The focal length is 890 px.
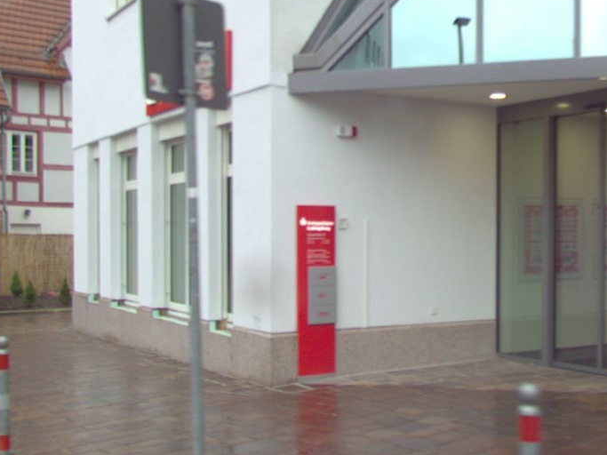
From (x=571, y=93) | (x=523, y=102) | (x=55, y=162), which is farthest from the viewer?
(x=55, y=162)

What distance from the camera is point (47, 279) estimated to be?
25.5m

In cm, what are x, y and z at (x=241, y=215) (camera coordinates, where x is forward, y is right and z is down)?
(1001, -69, -13)

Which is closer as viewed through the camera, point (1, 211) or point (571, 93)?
point (571, 93)

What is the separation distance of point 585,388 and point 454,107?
3.66 meters

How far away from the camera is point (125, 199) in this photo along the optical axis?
1471 centimetres

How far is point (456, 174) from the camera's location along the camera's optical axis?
34.6 feet

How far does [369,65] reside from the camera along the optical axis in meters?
9.96

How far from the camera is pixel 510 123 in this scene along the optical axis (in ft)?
36.0

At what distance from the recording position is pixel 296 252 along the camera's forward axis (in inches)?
374

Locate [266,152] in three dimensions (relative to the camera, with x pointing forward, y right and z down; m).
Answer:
(9.48, -0.39, -0.77)

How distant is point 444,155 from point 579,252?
2536mm

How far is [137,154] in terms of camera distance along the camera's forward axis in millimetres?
14477

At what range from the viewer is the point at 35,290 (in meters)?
21.1

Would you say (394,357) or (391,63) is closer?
(391,63)

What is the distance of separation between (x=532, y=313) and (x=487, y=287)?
669 mm

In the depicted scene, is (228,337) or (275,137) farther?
(228,337)

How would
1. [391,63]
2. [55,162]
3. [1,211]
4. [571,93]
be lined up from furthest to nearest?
[55,162] → [1,211] → [571,93] → [391,63]

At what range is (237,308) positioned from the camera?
33.2 feet

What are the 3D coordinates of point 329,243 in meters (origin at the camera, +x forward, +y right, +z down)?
(9.66, 0.29, 0.17)

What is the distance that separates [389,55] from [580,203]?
3.91m

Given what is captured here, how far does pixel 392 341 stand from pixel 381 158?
203 centimetres

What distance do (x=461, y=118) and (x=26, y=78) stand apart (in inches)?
789
